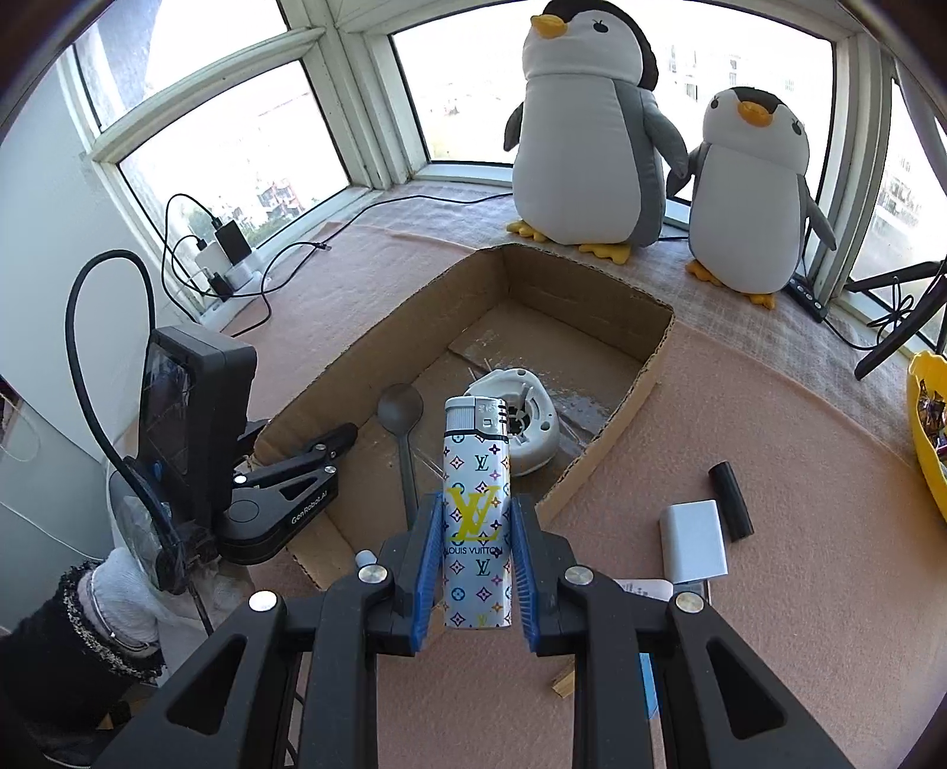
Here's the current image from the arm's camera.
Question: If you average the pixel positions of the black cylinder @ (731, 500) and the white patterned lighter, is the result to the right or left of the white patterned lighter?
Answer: Right

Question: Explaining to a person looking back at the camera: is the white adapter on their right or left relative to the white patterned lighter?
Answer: Left

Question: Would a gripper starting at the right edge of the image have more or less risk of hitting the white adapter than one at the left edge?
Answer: More

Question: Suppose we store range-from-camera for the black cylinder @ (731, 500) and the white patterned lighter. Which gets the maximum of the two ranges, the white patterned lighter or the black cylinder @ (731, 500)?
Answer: The black cylinder

